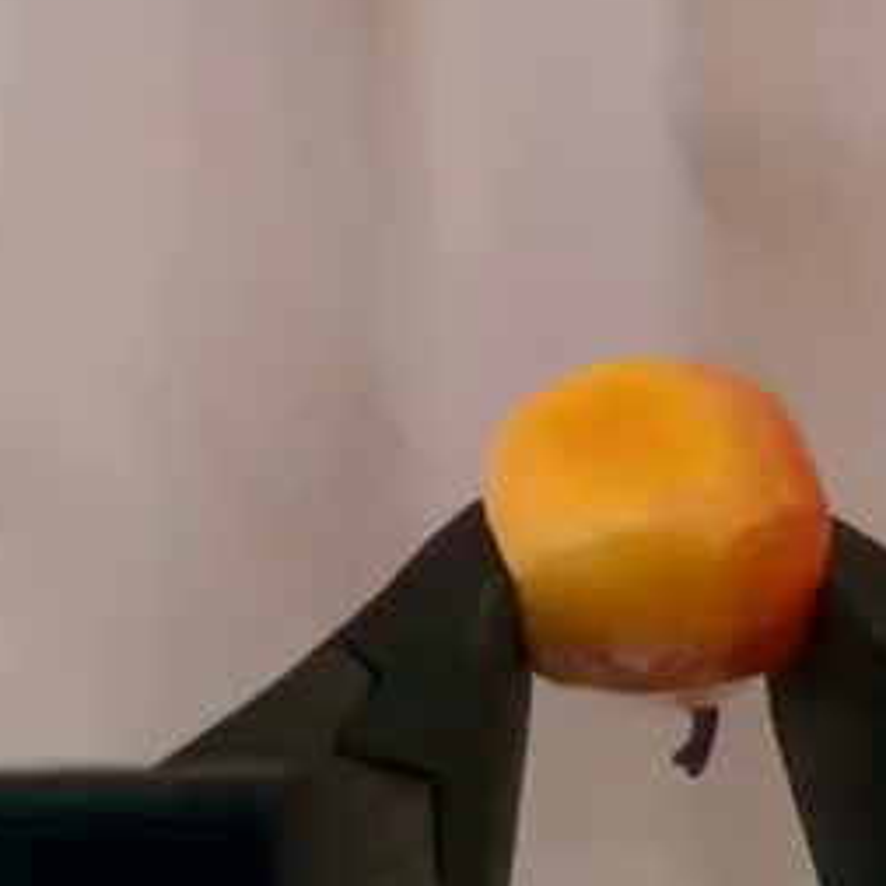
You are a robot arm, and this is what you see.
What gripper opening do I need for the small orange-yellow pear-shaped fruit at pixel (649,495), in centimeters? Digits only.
2.5
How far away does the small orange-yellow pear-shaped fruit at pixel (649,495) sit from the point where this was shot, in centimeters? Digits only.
8.5
